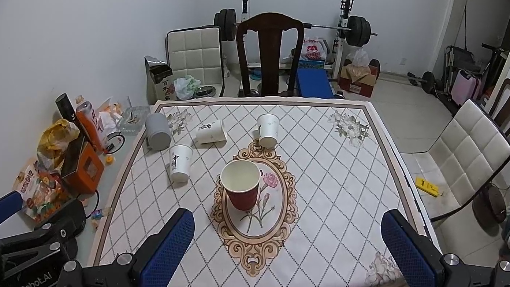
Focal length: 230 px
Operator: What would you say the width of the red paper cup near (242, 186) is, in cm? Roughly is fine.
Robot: Looks like 8 cm.
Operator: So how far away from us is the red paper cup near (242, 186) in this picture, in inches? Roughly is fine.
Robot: 18 in from the camera.
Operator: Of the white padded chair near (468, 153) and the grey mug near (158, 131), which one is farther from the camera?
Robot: The white padded chair is more distant.
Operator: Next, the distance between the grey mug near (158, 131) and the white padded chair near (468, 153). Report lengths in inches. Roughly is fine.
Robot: Roughly 52 in in a straight line.
